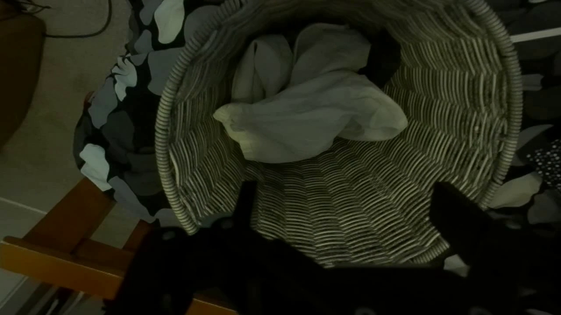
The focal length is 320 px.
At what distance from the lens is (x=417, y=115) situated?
369 mm

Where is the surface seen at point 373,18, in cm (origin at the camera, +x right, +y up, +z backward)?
(9.8, 15.2, -34.7)

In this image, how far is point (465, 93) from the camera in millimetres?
290

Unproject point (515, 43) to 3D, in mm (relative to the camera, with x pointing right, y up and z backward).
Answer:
(332, 165, -460)

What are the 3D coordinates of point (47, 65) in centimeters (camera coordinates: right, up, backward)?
(-91.3, 36.2, -124.8)

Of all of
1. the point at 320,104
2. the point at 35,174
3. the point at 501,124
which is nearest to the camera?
the point at 501,124

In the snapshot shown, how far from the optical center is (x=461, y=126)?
1.005 ft

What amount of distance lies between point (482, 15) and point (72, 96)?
1484 mm

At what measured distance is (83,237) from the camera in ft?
1.879

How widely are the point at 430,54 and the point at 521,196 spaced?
404 millimetres

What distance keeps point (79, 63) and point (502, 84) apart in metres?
1.412

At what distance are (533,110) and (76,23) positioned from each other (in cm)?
138.5

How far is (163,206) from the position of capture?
0.583 metres

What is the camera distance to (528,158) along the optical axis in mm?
522

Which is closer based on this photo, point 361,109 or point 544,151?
point 361,109

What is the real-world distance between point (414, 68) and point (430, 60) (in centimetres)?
3.2

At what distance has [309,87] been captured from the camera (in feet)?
1.129

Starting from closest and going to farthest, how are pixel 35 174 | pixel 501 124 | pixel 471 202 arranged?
pixel 471 202
pixel 501 124
pixel 35 174

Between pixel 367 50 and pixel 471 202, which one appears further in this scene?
pixel 367 50

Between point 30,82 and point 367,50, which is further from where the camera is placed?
point 30,82

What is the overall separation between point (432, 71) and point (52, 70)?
1.430 metres

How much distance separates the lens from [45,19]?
3.807ft

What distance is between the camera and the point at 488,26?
0.222 meters
